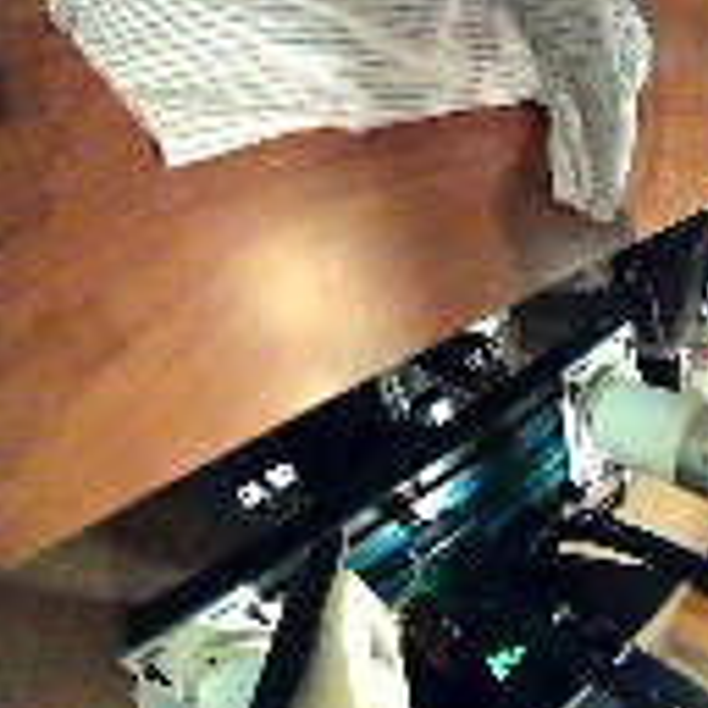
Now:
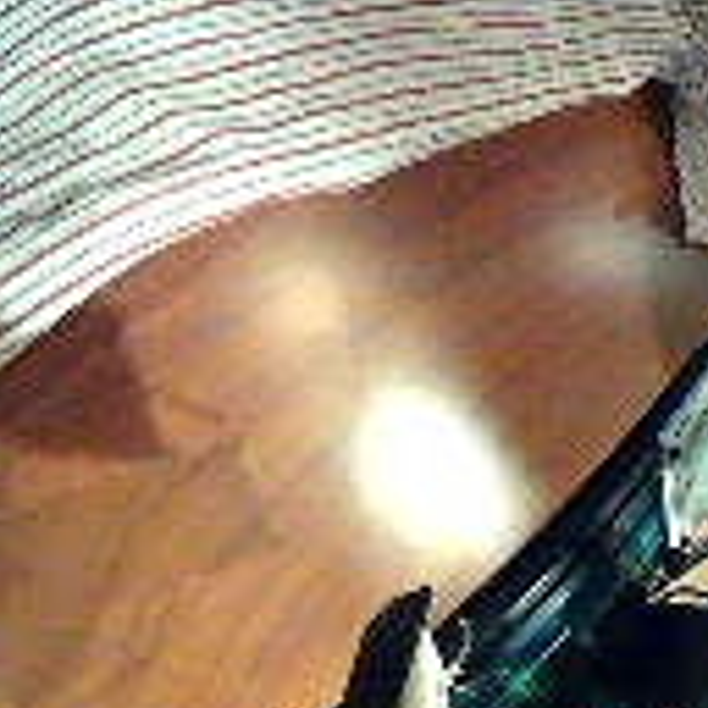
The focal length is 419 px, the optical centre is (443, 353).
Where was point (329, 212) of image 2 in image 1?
[340, 138]
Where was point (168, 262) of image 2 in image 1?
[275, 141]
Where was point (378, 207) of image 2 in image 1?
[361, 140]
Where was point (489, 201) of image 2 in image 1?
[414, 149]
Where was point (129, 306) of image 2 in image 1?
[256, 153]
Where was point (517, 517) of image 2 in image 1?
[414, 326]
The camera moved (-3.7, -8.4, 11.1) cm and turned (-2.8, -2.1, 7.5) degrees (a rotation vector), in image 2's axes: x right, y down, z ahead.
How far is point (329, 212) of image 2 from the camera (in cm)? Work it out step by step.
Match in image 1: (340, 138)
Lens distortion: too large to triangulate
Depth: about 8.5 cm
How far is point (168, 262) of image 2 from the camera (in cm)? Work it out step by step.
Match in image 1: (275, 141)
Lens distortion: too large to triangulate
Depth: about 6.9 cm
